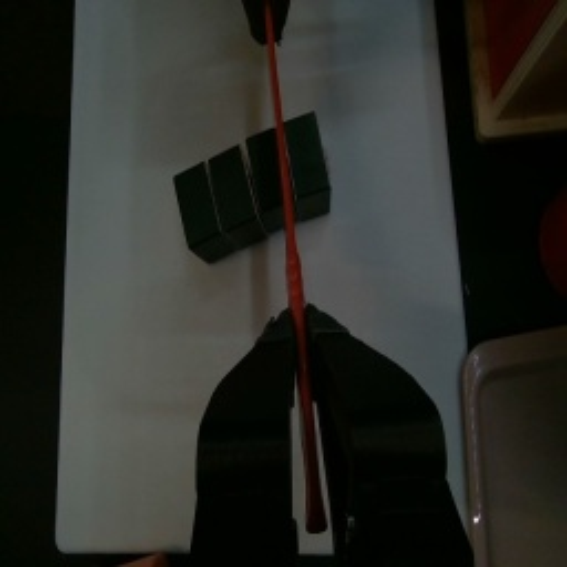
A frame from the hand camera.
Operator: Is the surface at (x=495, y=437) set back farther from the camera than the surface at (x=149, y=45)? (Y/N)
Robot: N
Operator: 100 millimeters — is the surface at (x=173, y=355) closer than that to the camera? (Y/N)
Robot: N
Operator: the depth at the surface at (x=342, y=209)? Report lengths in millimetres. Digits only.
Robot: 232
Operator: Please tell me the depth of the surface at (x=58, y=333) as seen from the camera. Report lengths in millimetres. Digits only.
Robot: 247
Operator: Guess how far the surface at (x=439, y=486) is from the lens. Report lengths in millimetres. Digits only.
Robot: 71
